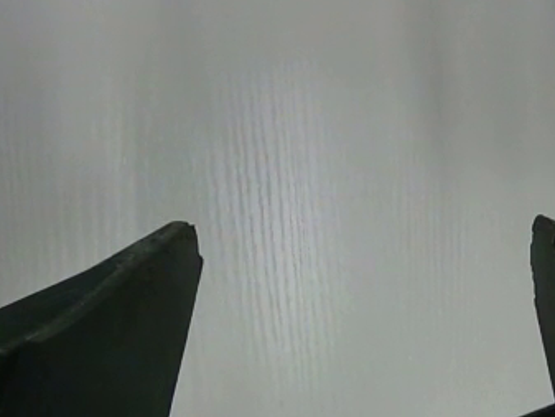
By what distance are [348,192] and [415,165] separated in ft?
0.13

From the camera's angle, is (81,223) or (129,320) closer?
(129,320)

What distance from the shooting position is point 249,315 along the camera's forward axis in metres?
0.28

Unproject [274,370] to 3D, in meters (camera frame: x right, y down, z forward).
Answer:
(-0.001, 0.070, 0.288)

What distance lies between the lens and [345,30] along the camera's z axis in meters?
0.28

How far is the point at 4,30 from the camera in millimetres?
232

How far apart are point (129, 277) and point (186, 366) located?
0.17 metres

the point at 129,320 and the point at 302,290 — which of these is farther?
the point at 302,290

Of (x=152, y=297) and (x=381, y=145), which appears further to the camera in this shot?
(x=381, y=145)

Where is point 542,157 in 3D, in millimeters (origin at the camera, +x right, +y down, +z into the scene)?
(146, -28, 339)

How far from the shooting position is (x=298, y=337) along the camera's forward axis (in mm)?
291

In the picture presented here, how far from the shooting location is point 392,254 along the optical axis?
30.7 centimetres

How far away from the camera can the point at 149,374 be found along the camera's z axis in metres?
0.12

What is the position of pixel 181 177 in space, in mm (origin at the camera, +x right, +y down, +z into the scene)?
(-37, -13, 263)

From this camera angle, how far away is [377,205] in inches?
11.82

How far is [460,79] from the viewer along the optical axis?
31.2 centimetres

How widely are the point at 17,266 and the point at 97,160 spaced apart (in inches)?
1.82

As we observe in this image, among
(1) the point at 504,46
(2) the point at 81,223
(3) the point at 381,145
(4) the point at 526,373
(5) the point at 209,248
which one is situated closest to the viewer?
(2) the point at 81,223

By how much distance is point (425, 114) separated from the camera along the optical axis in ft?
1.00

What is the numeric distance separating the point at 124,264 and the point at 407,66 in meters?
0.21

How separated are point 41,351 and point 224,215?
0.615 ft

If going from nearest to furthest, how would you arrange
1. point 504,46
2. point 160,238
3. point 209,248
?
point 160,238 < point 209,248 < point 504,46

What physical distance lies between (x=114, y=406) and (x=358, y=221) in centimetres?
20.1
